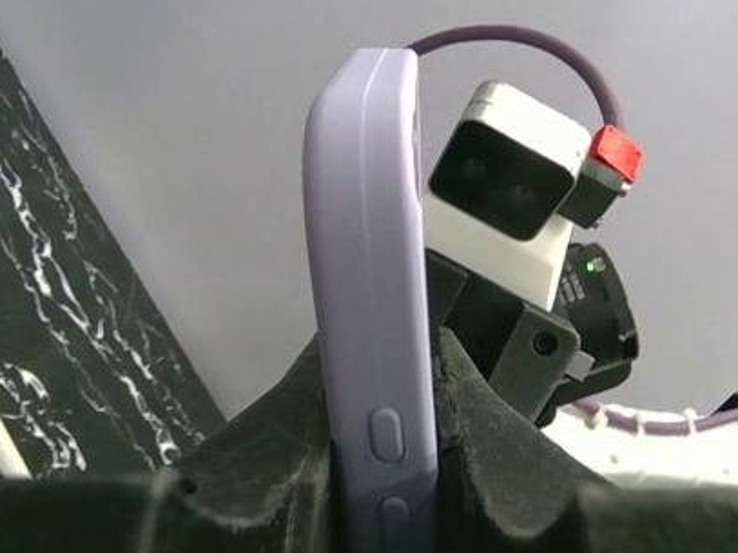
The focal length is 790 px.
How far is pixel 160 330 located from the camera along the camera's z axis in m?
0.716

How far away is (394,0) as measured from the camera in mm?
682

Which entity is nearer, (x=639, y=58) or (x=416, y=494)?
(x=416, y=494)

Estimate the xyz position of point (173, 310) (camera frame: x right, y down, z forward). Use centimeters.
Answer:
(-18.4, 3.2, 75.1)

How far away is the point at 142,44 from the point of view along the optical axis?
0.700 meters

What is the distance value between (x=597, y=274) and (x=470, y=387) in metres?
0.241

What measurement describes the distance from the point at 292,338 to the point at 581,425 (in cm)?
40.7

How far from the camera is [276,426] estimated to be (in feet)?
0.310

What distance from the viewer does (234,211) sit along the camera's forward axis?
74.4 cm

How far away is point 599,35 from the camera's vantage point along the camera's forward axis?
67.3cm

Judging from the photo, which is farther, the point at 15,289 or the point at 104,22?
the point at 104,22

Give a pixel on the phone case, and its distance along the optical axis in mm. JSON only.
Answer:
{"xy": [369, 258], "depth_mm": 90}

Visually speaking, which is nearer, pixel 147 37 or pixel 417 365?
pixel 417 365

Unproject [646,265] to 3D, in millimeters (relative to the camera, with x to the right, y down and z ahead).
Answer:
(264, -10, 733)

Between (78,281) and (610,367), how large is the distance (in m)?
0.441

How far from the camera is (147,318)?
707 millimetres

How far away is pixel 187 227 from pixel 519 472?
0.698 m

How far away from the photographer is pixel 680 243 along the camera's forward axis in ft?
2.386
